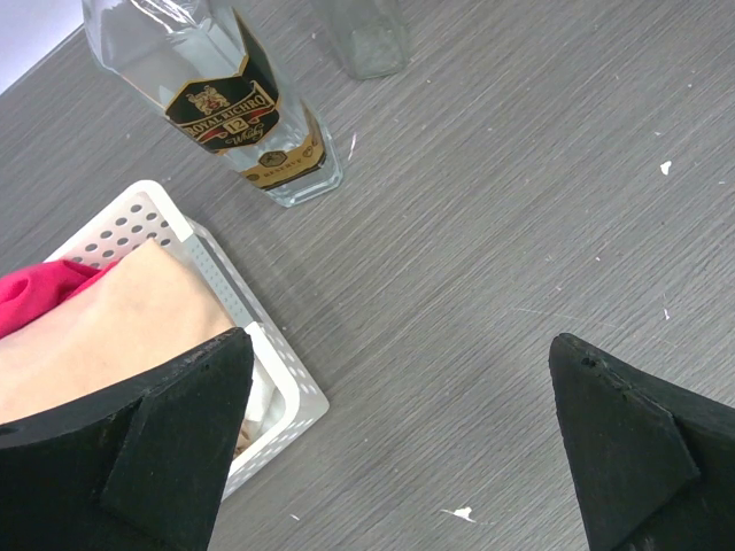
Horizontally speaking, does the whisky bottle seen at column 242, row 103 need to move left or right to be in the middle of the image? Right.
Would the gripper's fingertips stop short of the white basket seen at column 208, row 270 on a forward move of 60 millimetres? Yes.
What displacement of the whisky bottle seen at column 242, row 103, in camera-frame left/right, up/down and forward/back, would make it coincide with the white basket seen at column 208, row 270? 36 millimetres left / 94 millimetres down / 43 millimetres forward.
